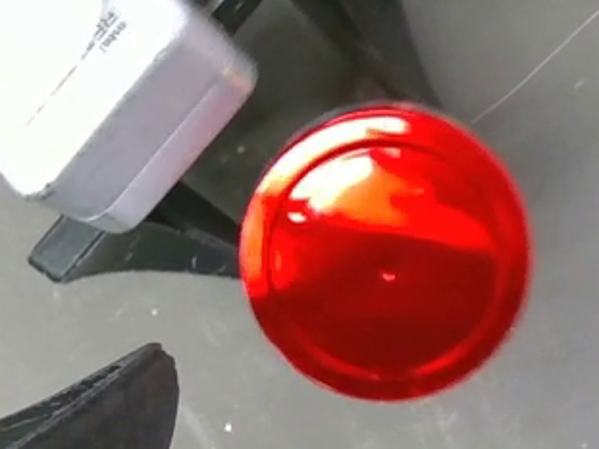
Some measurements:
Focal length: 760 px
camera distance: the spot at pixel 355,274 less than the spot at pixel 45,56?
Answer: No
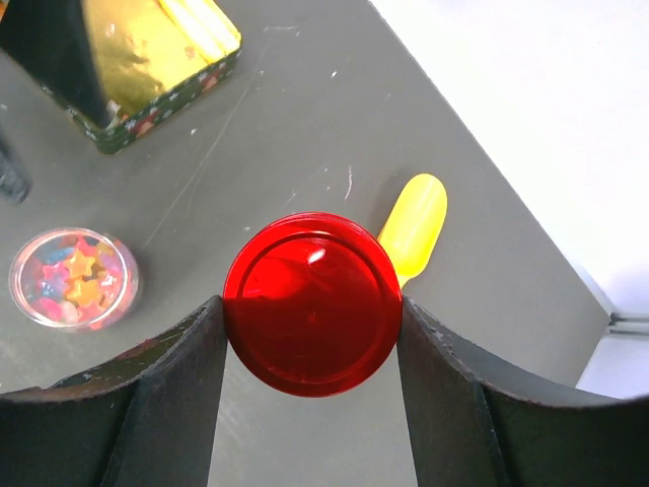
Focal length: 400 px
camera distance: the spot at pixel 50,196 less than the spot at pixel 25,57?
Answer: No
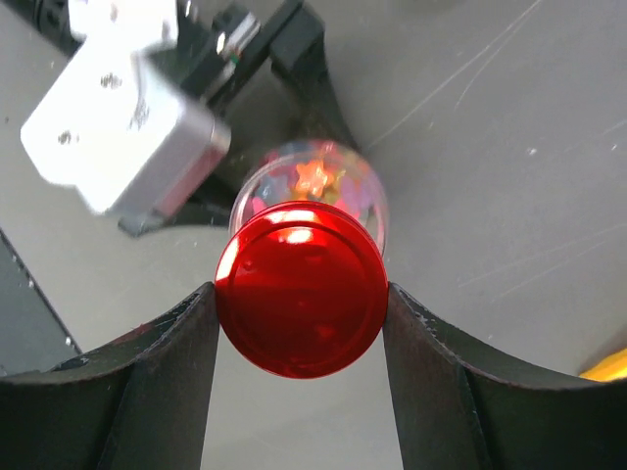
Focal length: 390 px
camera distance: the spot at pixel 168,428 less than the spot at pixel 486,401?
Answer: No
